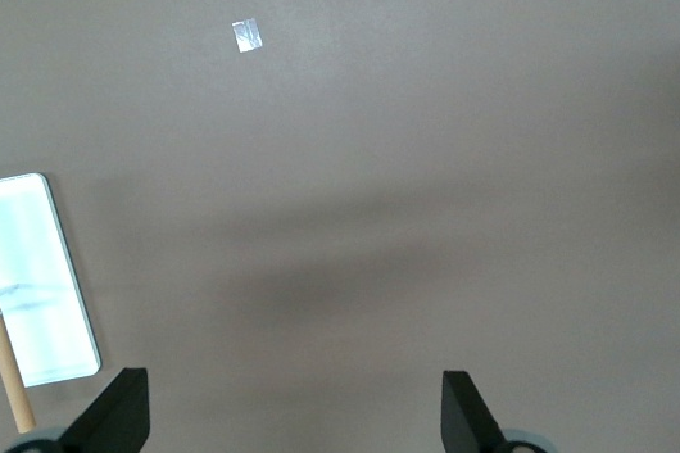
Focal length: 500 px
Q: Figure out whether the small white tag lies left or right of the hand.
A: Left
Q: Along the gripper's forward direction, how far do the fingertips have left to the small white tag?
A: 37.2 centimeters
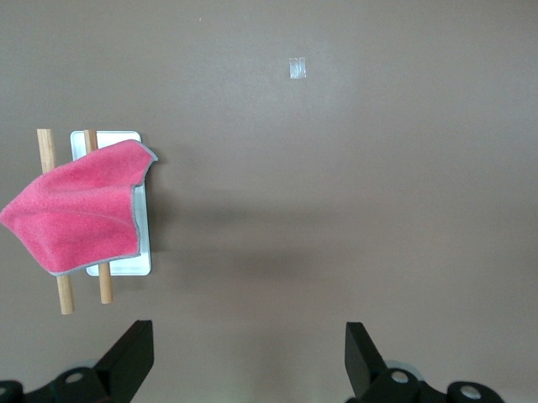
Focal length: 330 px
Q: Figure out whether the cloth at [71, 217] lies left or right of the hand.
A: Left
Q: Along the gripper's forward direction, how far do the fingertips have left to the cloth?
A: 23.7 centimeters
